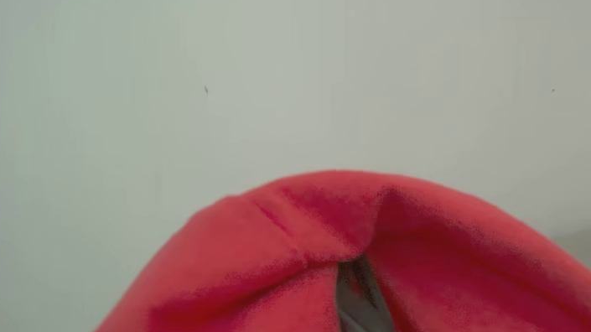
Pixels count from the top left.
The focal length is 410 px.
Q: Quick one: depth of the surface at (0,130)?
Options: 206 cm | 29 cm | 56 cm | 108 cm
A: 56 cm
Q: What's the 3D distance the surface at (120,209) to the surface at (561,116)?
Options: 161 cm | 72 cm | 108 cm
A: 72 cm
Q: Depth-wise, which is further back, the surface at (561,116) or the surface at (69,118)?
Options: the surface at (561,116) | the surface at (69,118)
A: the surface at (561,116)
Q: Report the point-to-point distance between the surface at (69,118) and the surface at (365,39).
Options: 26 cm | 10 cm | 16 cm | 42 cm
A: 42 cm
